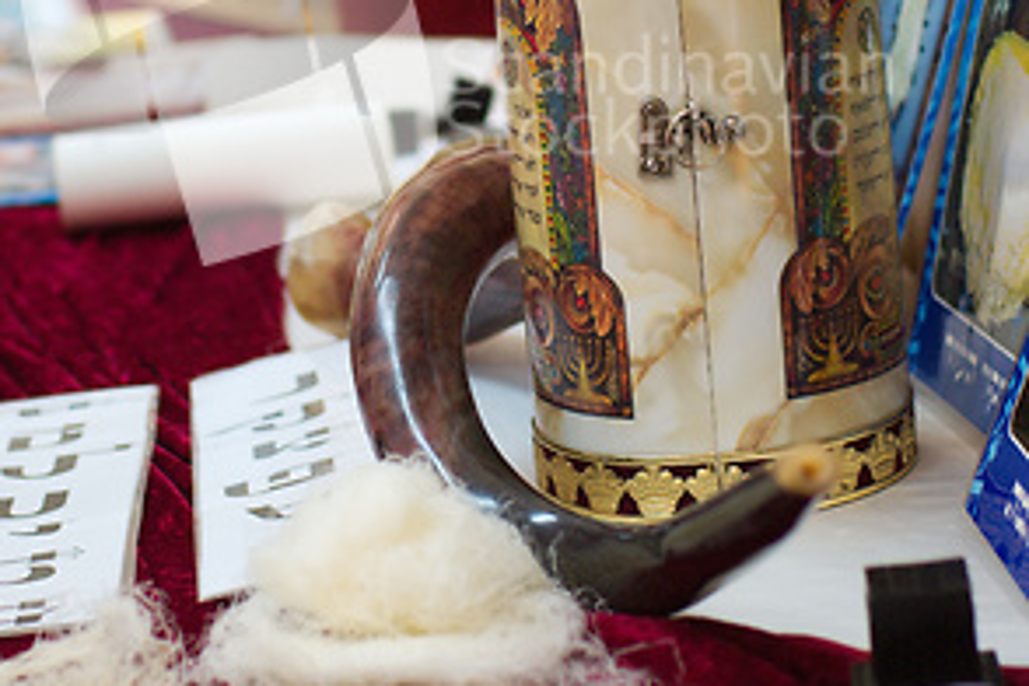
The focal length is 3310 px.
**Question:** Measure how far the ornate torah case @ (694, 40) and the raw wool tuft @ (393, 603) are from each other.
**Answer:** Close to 0.24 meters.

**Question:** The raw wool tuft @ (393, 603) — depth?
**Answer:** Somewhere near 1.13 meters.

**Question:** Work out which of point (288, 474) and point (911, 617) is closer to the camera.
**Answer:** Closer: point (911, 617)

